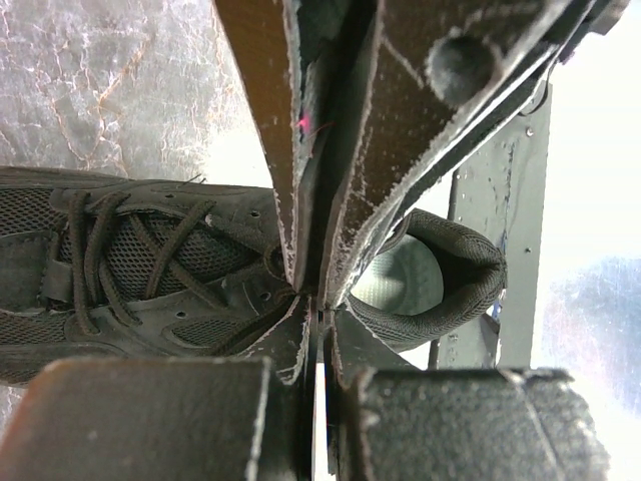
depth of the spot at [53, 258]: 13 centimetres
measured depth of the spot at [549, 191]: 38 centimetres
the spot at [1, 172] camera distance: 15 centimetres
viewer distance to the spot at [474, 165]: 34 centimetres
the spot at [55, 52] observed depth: 20 centimetres
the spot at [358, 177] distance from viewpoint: 7 centimetres
